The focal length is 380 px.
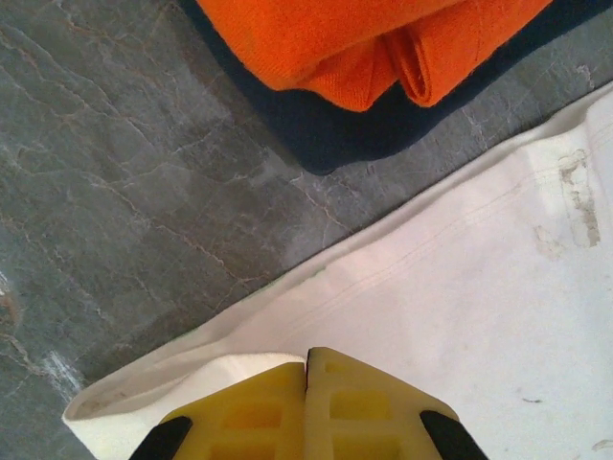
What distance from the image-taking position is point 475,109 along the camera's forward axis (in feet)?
0.508

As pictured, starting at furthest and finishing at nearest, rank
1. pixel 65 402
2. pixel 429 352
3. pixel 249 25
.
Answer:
pixel 429 352 → pixel 65 402 → pixel 249 25

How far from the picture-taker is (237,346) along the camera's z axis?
0.154 m

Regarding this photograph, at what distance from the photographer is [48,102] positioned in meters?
0.124

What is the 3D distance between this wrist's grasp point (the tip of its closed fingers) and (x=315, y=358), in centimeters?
0.9

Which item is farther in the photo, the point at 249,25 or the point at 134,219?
the point at 134,219

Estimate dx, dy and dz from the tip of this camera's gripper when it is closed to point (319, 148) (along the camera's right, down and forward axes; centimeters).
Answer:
(0.4, -5.9, 1.5)

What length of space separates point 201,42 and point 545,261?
0.177m

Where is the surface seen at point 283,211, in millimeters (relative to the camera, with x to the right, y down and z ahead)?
(-7, -8, 148)

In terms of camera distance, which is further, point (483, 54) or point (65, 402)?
point (65, 402)

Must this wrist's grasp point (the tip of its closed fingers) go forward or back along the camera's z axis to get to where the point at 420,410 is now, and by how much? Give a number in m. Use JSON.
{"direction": "back", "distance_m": 0.030}

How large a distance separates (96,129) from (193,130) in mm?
33

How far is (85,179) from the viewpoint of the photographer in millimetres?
131

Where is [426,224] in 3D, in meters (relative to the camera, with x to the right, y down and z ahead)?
(0.053, -0.003, 0.161)

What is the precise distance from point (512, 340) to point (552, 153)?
0.296 feet

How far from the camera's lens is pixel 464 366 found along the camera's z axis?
181mm

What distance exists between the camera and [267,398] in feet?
0.231

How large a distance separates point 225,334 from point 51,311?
6.5 centimetres

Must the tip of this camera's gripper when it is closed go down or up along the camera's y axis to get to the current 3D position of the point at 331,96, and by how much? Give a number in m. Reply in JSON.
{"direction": "up", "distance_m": 0.064}

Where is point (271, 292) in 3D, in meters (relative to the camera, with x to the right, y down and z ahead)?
(-0.012, 0.025, 0.153)

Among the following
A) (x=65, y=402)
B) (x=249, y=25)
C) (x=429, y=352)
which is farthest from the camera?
(x=429, y=352)

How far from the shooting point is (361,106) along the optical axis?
0.084 meters

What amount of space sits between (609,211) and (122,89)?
0.219 meters

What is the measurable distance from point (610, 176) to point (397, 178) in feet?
0.351

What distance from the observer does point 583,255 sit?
0.597ft

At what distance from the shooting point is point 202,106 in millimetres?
134

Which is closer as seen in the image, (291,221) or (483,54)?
(483,54)
